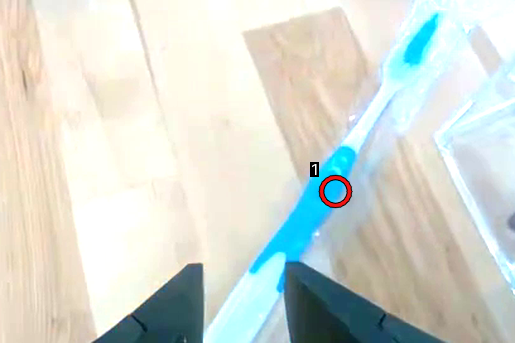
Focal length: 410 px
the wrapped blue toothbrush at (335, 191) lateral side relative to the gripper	right
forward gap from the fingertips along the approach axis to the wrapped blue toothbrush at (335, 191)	4 centimeters
